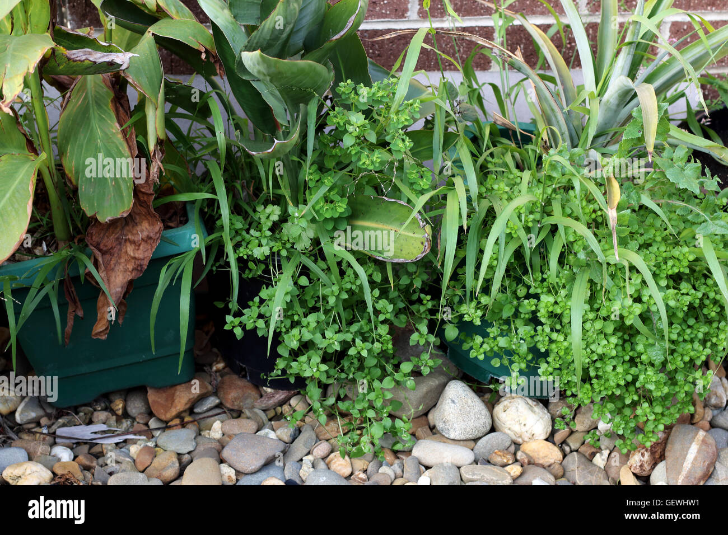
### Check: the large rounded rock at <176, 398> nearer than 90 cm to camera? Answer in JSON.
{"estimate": false}

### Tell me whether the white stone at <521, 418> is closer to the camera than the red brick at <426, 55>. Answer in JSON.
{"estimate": true}

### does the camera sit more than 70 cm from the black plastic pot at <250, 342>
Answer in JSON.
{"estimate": true}

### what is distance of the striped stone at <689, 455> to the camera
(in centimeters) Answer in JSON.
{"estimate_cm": 103.7}

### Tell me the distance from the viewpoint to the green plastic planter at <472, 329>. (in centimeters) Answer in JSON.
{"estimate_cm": 111.1}

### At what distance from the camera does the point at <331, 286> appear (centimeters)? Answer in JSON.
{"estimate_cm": 103.2}

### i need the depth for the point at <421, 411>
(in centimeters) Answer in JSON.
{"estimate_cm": 112.8}

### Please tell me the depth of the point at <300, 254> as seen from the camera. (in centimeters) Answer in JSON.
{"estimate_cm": 104.5}

